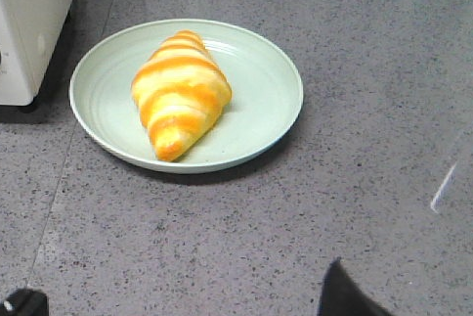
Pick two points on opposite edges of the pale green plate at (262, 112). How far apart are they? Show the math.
Actual size ~ 19.2 cm
Opposite edges: (69, 95), (302, 95)
Size in the image = 302 - 69 = 233 px
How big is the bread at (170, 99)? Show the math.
Actual size ~ 7.5 cm
Opposite edges: (140, 118), (219, 69)
Size in the image = sqrt((219 - 140)**2 + (118 - 69)**2) = 93 px
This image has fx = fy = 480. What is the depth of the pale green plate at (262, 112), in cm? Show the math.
Distance = focal length * actual size / size in the image = 480 * 19.2 / 233 = 39.6 cm
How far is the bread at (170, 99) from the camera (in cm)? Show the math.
Distance = focal length * actual size / size in the image = 480 * 7.5 / 93 = 38.7 cm
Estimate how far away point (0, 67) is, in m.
0.364
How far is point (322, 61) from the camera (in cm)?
47.4
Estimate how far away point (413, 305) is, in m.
0.306
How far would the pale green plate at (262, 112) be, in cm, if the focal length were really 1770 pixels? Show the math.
Distance = focal length * actual size / size in the image = 1770 * 19.2 / 233 = 145.9 cm
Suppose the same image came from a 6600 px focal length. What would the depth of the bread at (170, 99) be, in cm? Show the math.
Distance = focal length * actual size / size in the image = 6600 * 7.5 / 93 = 532.3 cm
